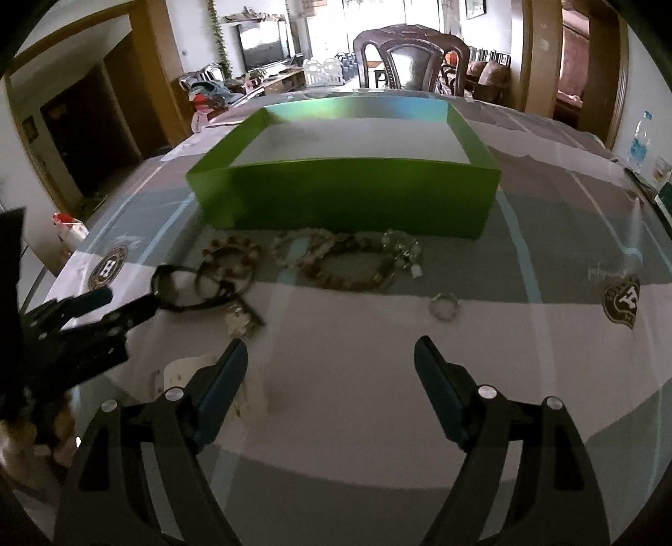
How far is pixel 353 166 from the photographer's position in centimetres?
17.6

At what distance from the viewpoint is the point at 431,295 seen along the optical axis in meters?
0.18

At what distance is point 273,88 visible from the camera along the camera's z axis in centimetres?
315.4

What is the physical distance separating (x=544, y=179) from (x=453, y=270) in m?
0.27

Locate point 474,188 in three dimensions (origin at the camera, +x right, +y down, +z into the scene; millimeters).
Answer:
(107, -64, 168)

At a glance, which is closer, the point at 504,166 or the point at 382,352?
the point at 382,352

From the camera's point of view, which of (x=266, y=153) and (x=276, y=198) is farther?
(x=266, y=153)

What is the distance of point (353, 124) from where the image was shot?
0.32 m

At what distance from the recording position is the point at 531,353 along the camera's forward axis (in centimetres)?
13.9

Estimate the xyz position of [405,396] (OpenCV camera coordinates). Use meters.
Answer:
(0.044, 0.075, 0.140)

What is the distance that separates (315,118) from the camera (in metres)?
0.33

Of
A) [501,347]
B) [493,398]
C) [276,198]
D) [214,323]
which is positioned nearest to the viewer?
[493,398]

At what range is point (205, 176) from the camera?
0.20 m

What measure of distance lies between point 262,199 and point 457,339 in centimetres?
19.1

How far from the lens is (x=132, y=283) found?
0.749 feet

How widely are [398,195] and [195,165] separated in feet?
0.65

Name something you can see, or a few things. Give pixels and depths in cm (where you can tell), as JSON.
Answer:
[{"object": "little ring", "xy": [443, 305]}, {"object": "brown bead bracelet", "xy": [353, 269]}, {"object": "white card", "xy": [188, 374]}, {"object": "big green box", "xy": [348, 198], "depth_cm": 20.0}, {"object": "pale bead bracelet", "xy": [300, 246]}]

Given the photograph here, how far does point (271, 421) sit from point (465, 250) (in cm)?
20.0
